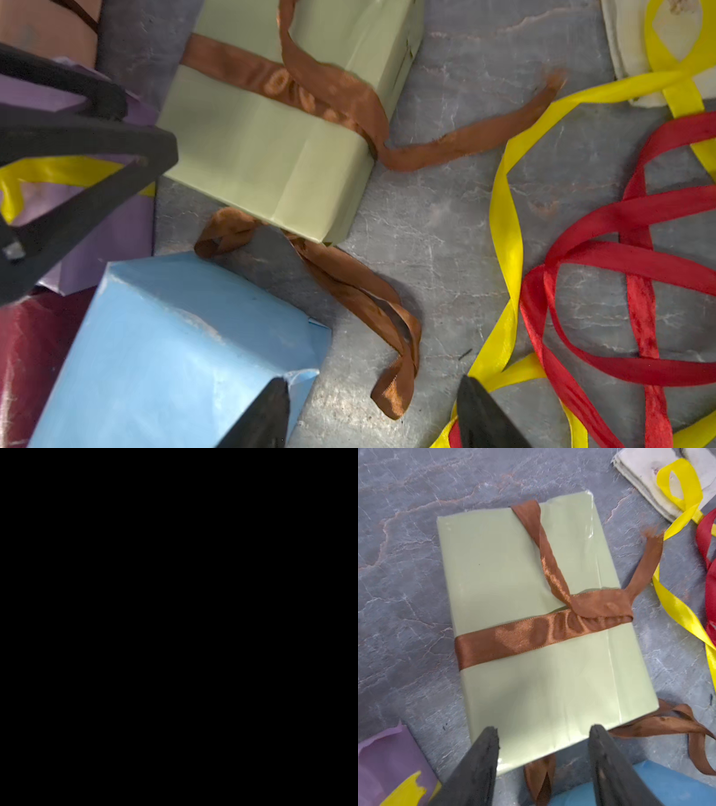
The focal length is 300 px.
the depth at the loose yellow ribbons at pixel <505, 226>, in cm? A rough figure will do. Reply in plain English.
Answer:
Looking through the camera, the loose yellow ribbons at pixel <505, 226> is about 21 centimeters away.
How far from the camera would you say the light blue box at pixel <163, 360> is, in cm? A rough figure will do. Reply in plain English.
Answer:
The light blue box at pixel <163, 360> appears at a camera distance of 17 centimeters.
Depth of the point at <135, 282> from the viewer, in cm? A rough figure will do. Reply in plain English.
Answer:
The point at <135, 282> has a depth from the camera of 18 centimeters.
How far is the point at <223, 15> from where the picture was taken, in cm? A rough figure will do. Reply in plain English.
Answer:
Measured from the camera, the point at <223, 15> is 19 centimeters away.
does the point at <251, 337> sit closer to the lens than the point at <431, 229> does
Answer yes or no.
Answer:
Yes.
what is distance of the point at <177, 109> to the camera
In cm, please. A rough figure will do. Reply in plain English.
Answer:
Looking through the camera, the point at <177, 109> is about 20 centimeters away.
